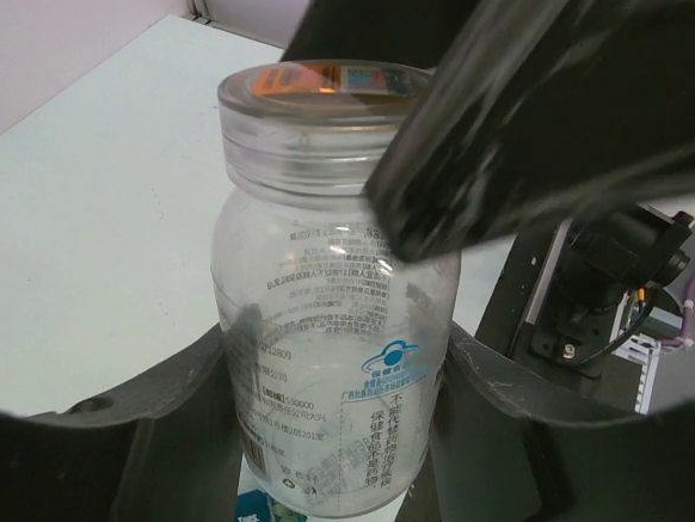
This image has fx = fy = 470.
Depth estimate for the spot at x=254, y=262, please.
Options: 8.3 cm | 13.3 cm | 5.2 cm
8.3 cm
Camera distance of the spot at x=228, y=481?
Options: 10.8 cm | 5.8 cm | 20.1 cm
10.8 cm
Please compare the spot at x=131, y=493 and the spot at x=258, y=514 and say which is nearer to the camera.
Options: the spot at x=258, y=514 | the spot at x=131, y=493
the spot at x=131, y=493
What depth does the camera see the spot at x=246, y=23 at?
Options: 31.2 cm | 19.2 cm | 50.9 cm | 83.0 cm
83.0 cm
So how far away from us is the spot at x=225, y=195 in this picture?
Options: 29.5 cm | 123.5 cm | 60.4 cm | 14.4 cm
60.4 cm
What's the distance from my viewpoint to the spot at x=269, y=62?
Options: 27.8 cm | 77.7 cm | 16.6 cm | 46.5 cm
77.7 cm
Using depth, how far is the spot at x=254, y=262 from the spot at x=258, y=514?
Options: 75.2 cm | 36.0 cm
36.0 cm
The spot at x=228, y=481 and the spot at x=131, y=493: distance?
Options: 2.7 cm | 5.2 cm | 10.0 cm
5.2 cm
